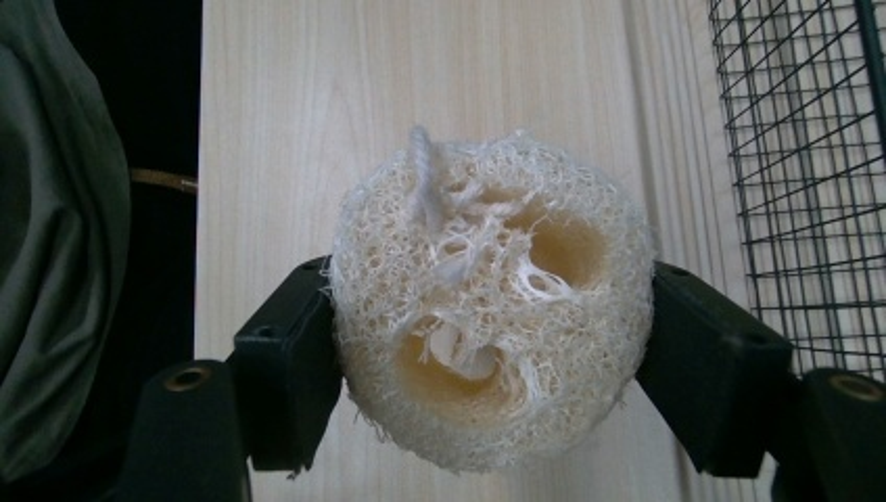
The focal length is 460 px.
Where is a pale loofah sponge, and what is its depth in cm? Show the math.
Position in the image: (490, 266)
Edges: (491, 143), (491, 467)
Size in pixels = 467 - 143 = 324 px
Real size ≈ 5.7 cm
Depth = focal length × real size / size in pixels = 460 × 5.7 / 324 = 8.1 cm
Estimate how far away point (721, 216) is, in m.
0.20
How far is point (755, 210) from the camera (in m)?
0.19
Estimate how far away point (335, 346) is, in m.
0.08
